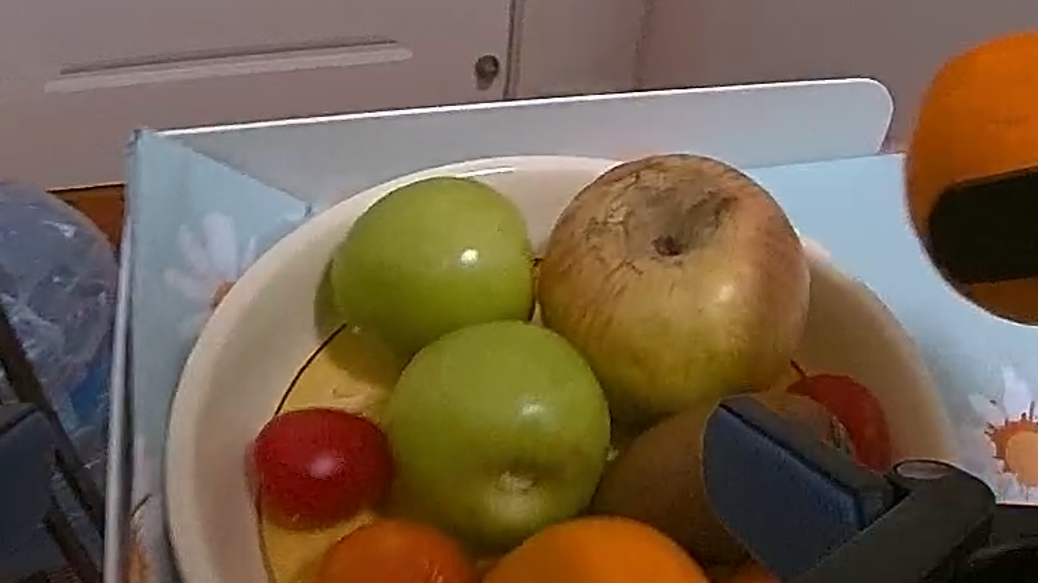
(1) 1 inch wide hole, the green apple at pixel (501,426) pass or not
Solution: Nope.
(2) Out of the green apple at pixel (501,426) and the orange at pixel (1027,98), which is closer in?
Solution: The orange.
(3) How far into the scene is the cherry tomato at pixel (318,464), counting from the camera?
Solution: 9.5 inches.
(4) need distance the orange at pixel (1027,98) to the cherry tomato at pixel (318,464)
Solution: 7.0 inches.
